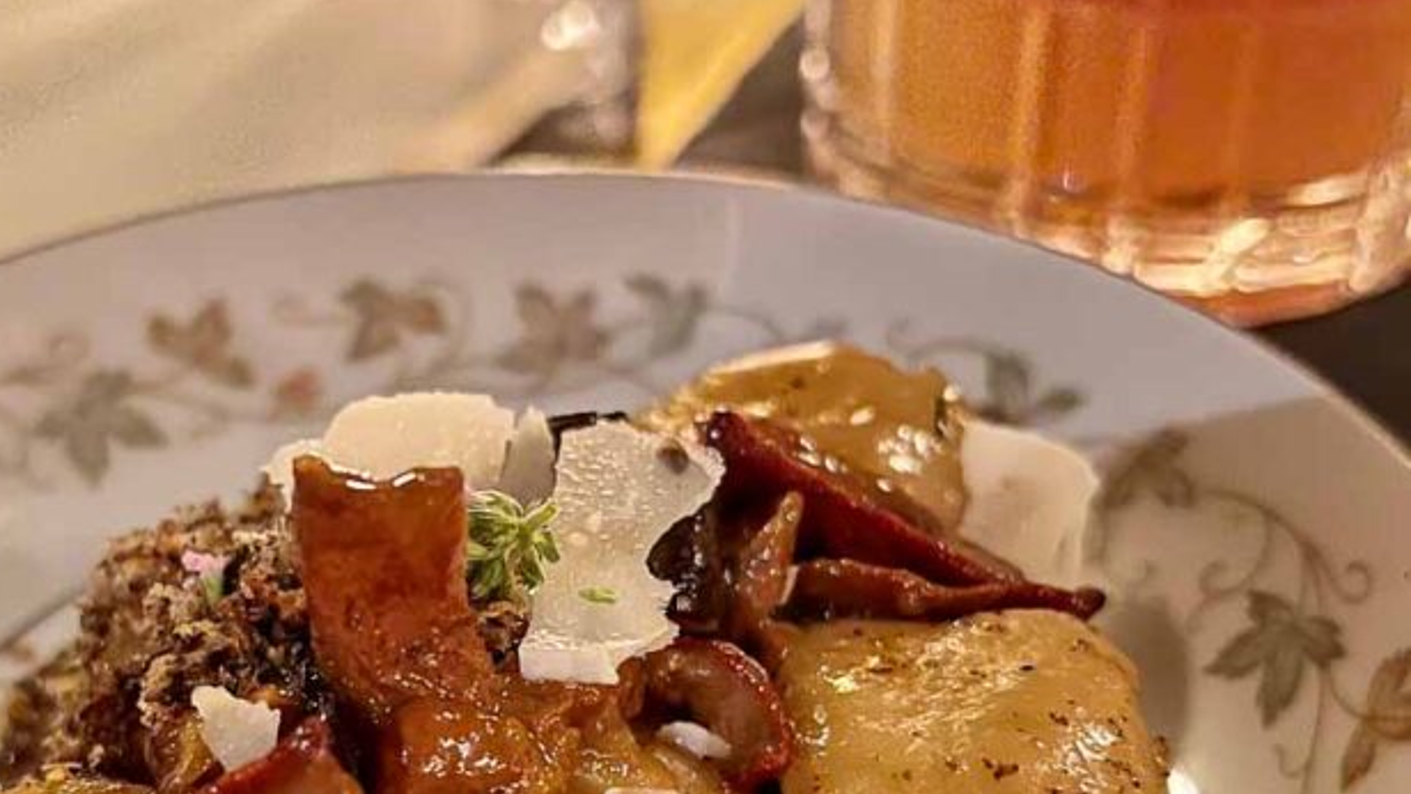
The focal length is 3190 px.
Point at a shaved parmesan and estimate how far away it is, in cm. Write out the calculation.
Position in the image: (611, 549)
Opposite edges: (565, 682), (650, 432)
Size in the image = √((650 − 565)² + (682 − 432)²) = 264 px
Real size ≈ 2.8 cm
Depth = focal length × real size ÷ size in the image = 3190 × 2.8 ÷ 264 = 33.8 cm
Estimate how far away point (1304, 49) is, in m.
0.43
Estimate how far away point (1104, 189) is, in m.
0.45
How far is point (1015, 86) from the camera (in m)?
0.45
